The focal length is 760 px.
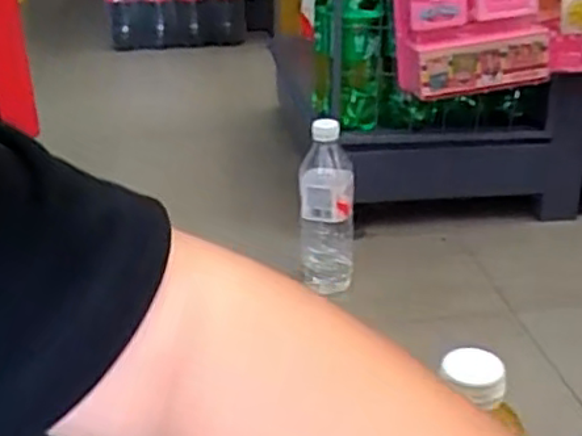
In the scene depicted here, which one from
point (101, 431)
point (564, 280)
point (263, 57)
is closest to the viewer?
point (101, 431)

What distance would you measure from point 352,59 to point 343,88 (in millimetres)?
49

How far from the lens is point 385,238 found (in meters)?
1.139

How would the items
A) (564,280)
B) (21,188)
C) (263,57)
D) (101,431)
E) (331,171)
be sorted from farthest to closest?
(263,57), (564,280), (331,171), (101,431), (21,188)

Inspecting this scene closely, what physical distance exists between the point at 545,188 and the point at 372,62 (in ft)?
1.106

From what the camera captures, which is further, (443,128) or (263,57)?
(263,57)

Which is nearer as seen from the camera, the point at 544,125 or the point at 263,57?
the point at 544,125

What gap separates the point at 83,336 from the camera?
227mm

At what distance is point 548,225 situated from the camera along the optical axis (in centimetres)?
113.4

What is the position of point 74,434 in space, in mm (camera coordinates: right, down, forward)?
(-76, 76, 270)

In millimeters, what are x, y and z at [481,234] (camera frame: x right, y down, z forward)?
(285, 25, 1135)

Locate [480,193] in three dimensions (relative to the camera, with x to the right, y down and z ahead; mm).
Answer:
(285, -37, 1144)

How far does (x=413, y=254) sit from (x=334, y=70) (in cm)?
29.1

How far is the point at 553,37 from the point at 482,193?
0.810ft

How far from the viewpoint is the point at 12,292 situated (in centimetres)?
21.8

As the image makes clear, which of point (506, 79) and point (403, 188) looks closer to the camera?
point (506, 79)

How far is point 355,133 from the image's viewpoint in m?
1.093

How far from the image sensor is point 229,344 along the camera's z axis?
0.832ft

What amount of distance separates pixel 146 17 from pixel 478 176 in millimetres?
1245

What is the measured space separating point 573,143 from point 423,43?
290mm

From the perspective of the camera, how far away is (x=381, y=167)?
3.622 ft

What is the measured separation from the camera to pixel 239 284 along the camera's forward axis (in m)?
0.275

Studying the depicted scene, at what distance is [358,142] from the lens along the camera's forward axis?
1.087 m
